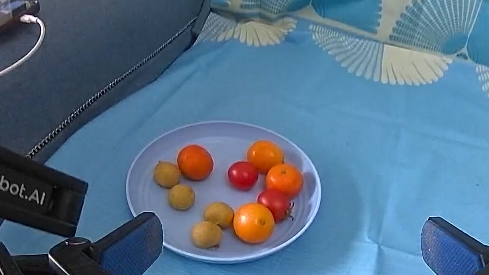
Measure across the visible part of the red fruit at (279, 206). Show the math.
Real span ≈ 3.4 cm
Edges: (264, 190), (288, 216)
Span in the image = √((288 - 264)² + (216 - 190)²) = 35 px
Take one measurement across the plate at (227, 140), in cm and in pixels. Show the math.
Real span ≈ 19.1 cm
Edges: (126, 192), (320, 192)
Span in the image = 320 - 126 = 194 px
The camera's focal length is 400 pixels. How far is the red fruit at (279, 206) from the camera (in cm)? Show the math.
Depth = focal length × real span / span in the image = 400 × 3.4 / 35 = 38.9 cm
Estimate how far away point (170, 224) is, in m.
0.35
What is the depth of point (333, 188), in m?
0.43
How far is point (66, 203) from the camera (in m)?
0.13
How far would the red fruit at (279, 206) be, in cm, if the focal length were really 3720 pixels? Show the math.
Depth = focal length × real span / span in the image = 3720 × 3.4 / 35 = 361.4 cm
